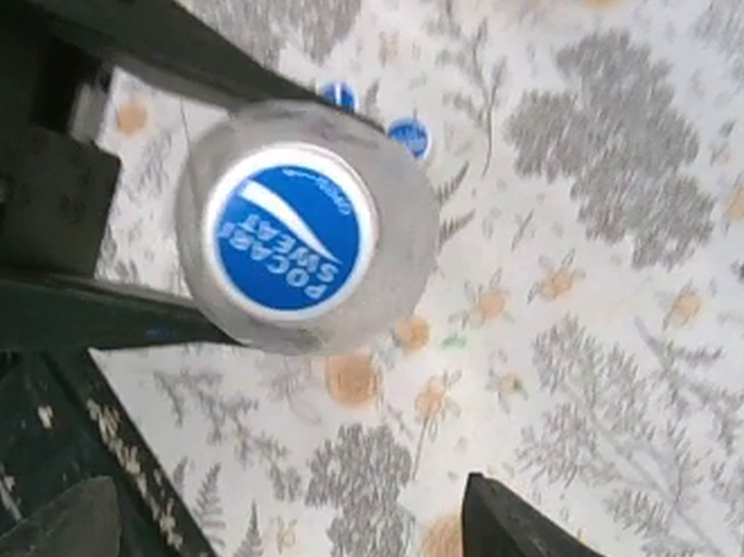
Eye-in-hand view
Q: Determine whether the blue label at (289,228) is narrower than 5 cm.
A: Yes.
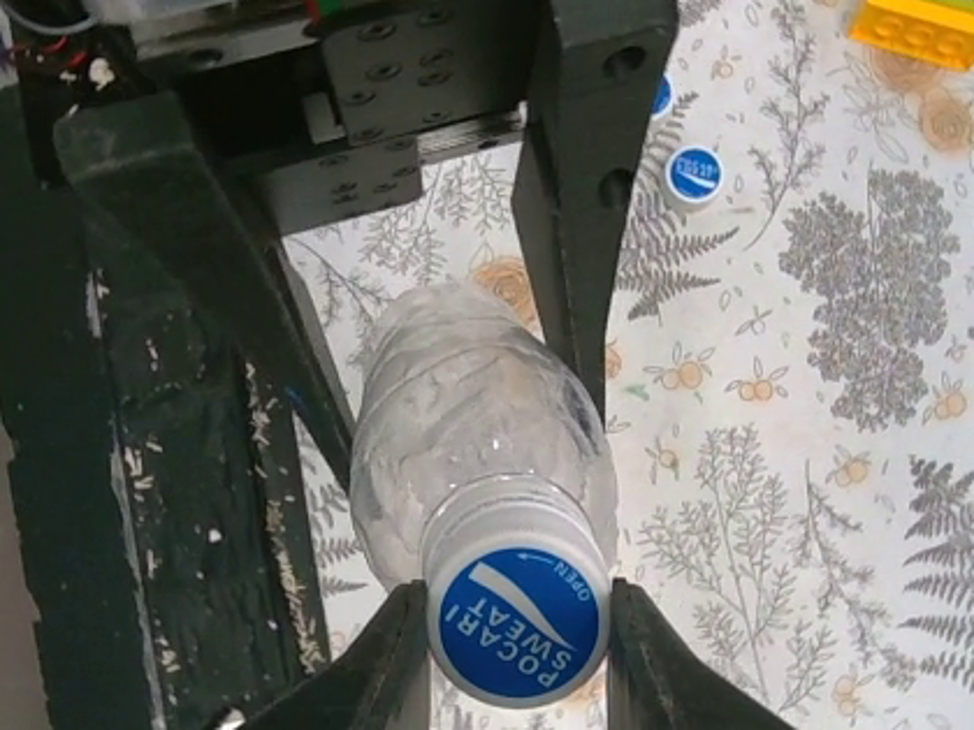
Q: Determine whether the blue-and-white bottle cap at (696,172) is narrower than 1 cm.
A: No.
